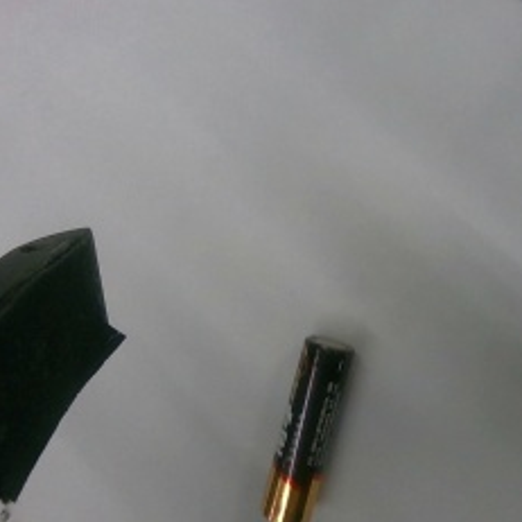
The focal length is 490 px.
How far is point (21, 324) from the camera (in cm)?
6.5
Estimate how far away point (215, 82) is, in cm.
14.8
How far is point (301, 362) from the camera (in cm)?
13.1
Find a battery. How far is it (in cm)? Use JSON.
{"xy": [308, 428], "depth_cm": 12.7}
